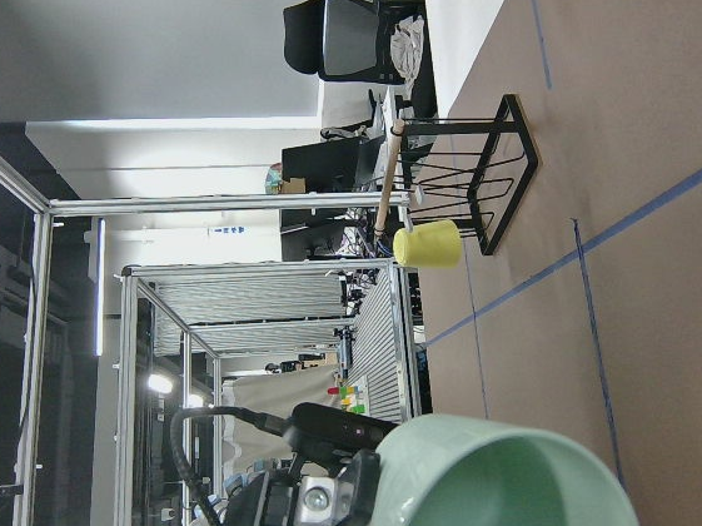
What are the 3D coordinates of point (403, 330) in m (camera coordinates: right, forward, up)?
(0.187, 2.066, -0.239)

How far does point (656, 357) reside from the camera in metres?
0.526

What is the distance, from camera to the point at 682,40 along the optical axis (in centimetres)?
47.2

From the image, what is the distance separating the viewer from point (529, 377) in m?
0.810

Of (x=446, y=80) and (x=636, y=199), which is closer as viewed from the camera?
(x=636, y=199)

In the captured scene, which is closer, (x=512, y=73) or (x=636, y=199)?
(x=636, y=199)

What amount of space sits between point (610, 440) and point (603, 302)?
0.474 ft

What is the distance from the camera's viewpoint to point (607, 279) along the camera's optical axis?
0.601 meters

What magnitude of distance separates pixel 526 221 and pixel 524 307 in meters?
0.121

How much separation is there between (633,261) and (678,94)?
15.5 cm

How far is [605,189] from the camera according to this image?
595 millimetres

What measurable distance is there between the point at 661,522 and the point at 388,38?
10.280 ft

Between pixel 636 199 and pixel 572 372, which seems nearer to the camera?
pixel 636 199

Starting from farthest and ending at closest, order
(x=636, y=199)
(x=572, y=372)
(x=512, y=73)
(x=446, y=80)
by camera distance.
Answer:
(x=446, y=80), (x=512, y=73), (x=572, y=372), (x=636, y=199)

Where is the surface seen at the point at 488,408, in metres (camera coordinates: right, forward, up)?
(0.233, 0.983, -0.247)

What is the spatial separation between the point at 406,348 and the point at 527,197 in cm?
132.5

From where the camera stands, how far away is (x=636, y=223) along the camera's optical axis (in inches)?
21.53

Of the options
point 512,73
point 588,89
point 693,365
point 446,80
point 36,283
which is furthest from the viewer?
point 446,80

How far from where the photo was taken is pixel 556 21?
0.682 metres

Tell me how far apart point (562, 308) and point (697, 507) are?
269 millimetres

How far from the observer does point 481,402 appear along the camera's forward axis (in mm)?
1026

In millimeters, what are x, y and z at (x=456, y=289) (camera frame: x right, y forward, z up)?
(208, 1147, -53)

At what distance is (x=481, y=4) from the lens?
4.062 ft
